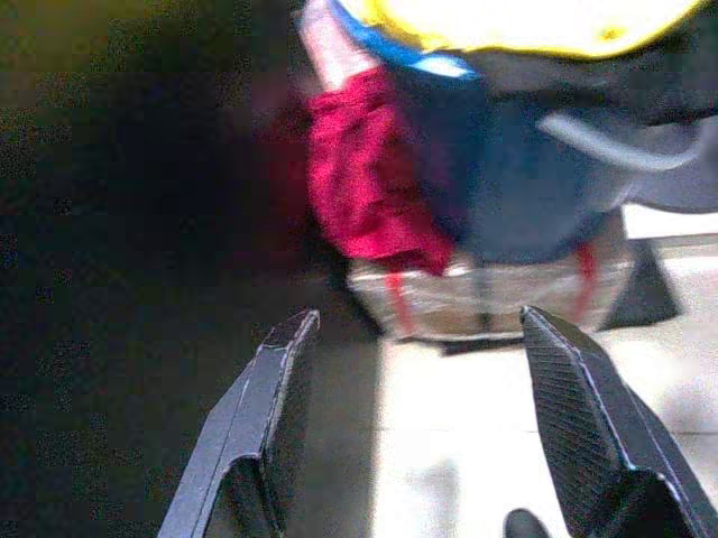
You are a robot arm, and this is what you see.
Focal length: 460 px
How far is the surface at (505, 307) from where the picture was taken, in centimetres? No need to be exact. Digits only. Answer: 60
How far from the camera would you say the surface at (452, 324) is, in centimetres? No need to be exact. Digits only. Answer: 67
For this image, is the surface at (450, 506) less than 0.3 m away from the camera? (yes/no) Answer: No.
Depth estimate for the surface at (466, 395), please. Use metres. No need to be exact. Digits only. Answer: 0.71
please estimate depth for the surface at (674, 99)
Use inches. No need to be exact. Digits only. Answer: 9
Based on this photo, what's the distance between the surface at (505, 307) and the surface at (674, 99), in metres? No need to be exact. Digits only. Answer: 0.40
